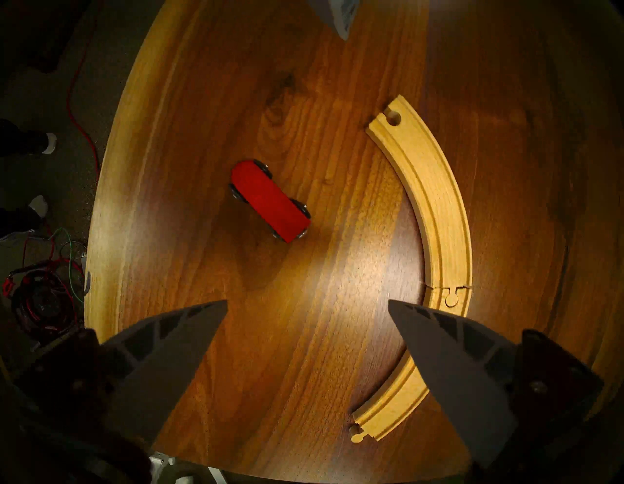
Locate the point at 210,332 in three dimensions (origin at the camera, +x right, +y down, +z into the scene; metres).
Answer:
(-0.042, 0.040, 0.098)

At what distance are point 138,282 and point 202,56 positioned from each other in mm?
201

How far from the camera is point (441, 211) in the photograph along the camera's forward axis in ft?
0.60

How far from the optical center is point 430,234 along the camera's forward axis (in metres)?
0.19

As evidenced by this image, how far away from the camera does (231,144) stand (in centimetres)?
18.5

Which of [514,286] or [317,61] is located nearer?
[317,61]

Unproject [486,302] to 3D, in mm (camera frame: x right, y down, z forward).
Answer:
(170, 60, 205)

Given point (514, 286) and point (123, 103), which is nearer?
point (123, 103)

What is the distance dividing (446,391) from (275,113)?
20.3 cm

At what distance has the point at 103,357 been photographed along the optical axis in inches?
2.08

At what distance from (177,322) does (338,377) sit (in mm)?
173

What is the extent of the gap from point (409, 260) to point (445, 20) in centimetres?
23.6

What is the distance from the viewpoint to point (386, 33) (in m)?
0.18

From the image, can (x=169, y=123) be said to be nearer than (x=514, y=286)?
Yes

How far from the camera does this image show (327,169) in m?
0.19

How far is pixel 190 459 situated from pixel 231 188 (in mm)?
293

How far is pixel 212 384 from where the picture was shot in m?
0.20

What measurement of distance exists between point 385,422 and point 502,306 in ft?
0.52

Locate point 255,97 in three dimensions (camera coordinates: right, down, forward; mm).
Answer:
(-43, -115, 182)

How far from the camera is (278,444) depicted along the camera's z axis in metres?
0.21

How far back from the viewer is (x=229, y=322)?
0.648 ft
